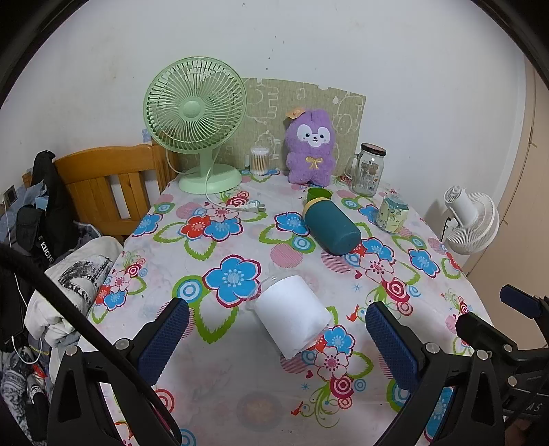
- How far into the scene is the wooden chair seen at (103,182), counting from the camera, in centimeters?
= 54.5
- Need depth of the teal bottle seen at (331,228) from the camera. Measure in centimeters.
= 33.8
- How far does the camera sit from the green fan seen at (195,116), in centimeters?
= 33.0
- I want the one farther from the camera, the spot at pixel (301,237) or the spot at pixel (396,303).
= spot at pixel (301,237)
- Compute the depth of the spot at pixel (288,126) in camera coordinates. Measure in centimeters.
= 52.2
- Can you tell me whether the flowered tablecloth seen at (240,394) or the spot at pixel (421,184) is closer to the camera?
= flowered tablecloth seen at (240,394)
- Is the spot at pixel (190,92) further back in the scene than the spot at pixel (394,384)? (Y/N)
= Y
